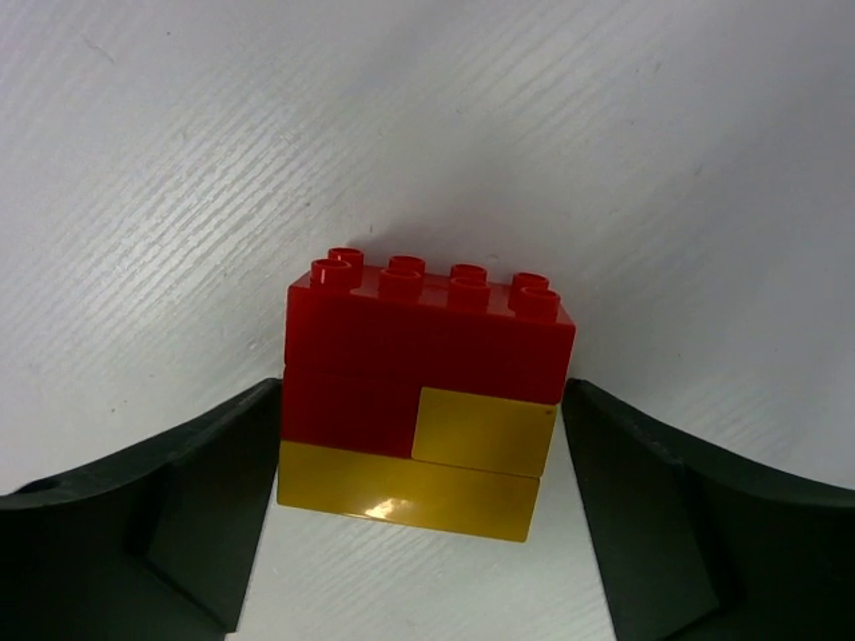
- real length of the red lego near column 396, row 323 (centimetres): 6.2
